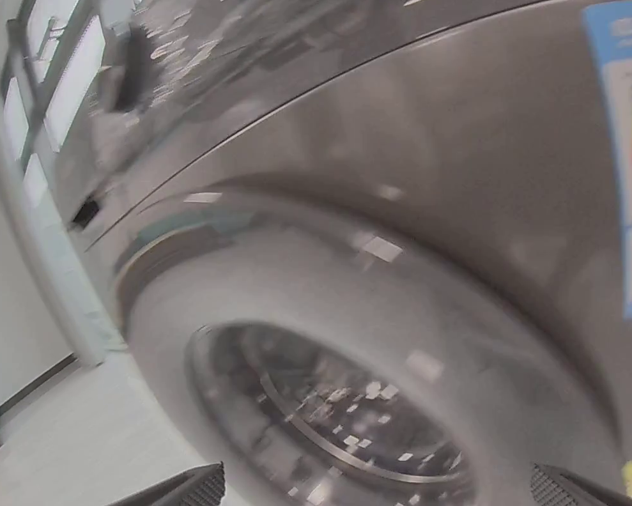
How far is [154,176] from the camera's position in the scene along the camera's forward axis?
0.716 feet

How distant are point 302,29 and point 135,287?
288mm

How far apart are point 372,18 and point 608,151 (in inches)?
3.57

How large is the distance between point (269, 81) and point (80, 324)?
324.0 centimetres

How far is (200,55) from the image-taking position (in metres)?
0.15

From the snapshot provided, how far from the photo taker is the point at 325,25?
11.5 centimetres

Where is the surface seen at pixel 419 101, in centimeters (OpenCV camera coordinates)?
(3.5, -5.4, 11.0)

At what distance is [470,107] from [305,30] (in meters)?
0.07

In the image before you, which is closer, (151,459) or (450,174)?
(450,174)

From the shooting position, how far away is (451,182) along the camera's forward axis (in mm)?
116

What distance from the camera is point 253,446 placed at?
0.38 meters

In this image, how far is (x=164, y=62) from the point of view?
0.543 ft

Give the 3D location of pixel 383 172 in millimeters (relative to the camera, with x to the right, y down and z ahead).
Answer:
(26, -33, 130)

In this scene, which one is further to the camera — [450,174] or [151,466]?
[151,466]

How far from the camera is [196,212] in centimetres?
21.2

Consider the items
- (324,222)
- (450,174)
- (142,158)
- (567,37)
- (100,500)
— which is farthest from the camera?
(100,500)

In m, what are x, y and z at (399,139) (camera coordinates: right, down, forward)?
(0.030, -0.043, 0.120)

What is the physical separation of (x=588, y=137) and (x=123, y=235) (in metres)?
0.33

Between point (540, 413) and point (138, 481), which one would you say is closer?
point (540, 413)

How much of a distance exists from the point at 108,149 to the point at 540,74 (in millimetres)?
270

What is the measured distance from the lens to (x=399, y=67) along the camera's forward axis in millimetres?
109

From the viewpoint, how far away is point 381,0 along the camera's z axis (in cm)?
10.0

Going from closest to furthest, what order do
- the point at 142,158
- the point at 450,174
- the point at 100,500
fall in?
1. the point at 450,174
2. the point at 142,158
3. the point at 100,500
